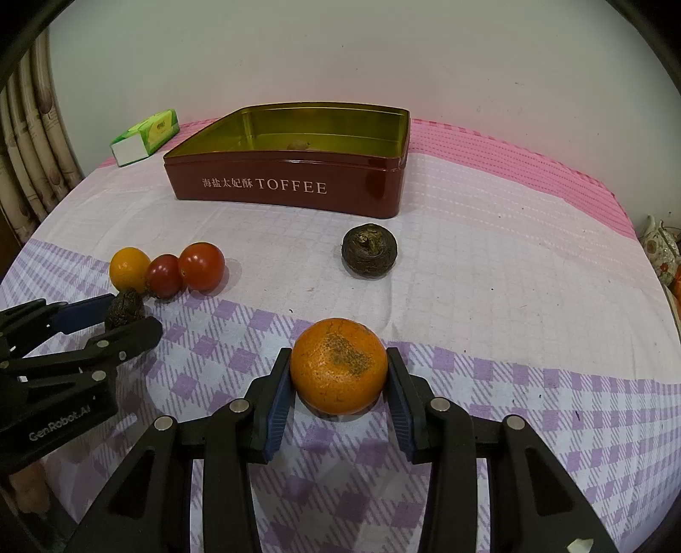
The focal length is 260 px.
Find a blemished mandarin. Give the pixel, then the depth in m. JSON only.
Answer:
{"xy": [339, 366], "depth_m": 0.093}

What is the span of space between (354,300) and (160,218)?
0.209m

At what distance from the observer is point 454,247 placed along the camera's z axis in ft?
0.576

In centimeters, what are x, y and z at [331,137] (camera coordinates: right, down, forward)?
(-0.9, -19.8, 30.5)

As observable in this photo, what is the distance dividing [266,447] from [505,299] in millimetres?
159

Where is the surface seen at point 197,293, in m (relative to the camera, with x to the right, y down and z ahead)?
(-0.091, 0.004, 0.153)

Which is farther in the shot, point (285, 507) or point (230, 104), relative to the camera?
point (230, 104)

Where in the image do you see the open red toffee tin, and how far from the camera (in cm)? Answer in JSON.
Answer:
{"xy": [290, 187], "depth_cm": 19.1}

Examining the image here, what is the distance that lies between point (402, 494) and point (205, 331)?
132 mm

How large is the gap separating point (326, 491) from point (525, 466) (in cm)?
8.0

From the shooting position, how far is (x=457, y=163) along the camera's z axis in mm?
268

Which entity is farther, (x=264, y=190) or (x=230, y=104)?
(x=230, y=104)

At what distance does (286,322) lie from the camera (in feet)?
0.460

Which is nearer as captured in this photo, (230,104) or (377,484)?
(377,484)

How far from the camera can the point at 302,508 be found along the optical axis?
0.081 m

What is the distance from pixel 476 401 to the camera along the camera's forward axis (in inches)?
4.27

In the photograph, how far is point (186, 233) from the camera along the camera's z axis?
0.191m

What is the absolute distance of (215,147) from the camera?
10.73 inches

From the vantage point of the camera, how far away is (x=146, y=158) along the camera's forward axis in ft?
1.122
